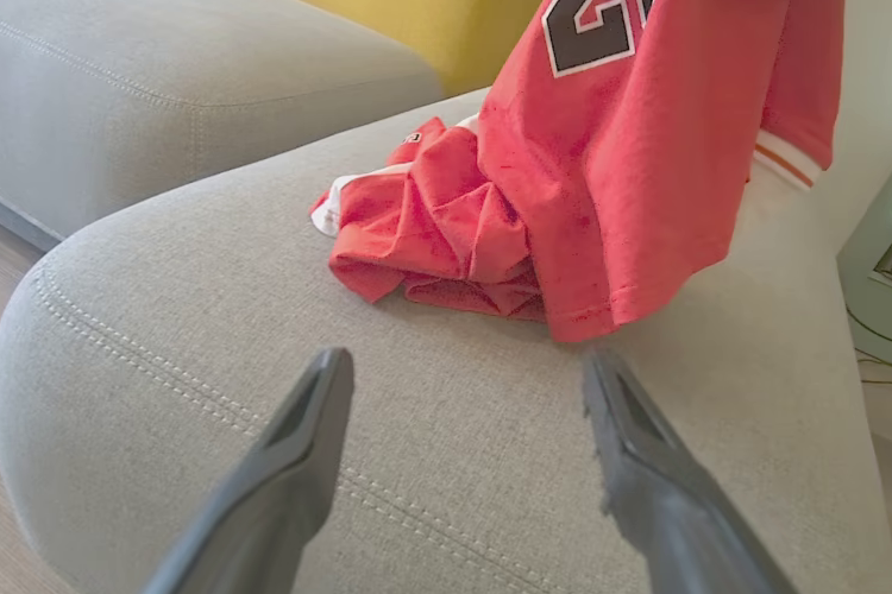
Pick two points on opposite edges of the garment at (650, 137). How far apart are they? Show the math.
True size: about 13.5 cm
Opposite edges: (532, 25), (735, 218)
Size in the image = sqrt((735 - 532)^2 + (218 - 25)^2) = 280 px
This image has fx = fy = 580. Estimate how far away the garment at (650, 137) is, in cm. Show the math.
Depth = focal length * true size / size in the image = 580 * 13.5 / 280 = 28.0 cm
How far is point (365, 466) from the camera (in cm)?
26.7
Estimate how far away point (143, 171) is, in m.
0.59
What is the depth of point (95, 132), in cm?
58.9
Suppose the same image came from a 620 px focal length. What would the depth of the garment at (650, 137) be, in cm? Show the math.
Depth = focal length * true size / size in the image = 620 * 13.5 / 280 = 29.9 cm
